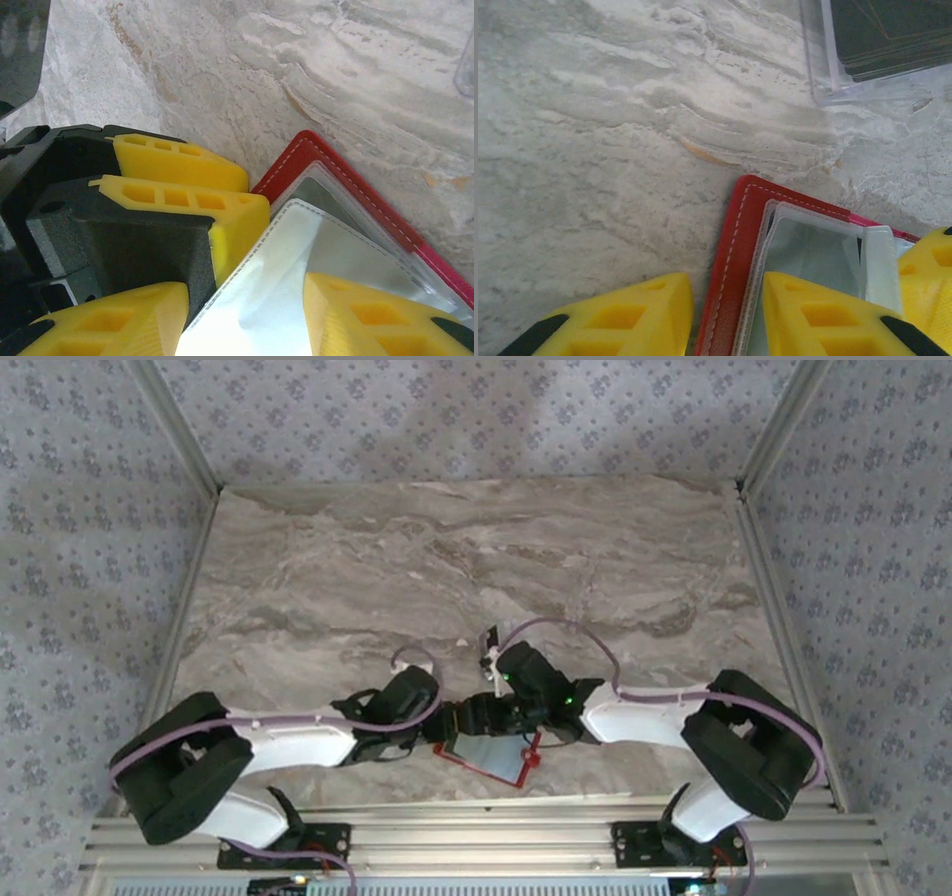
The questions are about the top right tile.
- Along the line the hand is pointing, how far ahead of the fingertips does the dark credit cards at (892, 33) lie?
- Ignoring sideways offset, the dark credit cards at (892, 33) is ahead of the fingertips along the tool axis by 4.7cm.
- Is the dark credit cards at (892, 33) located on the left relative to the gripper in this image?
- no
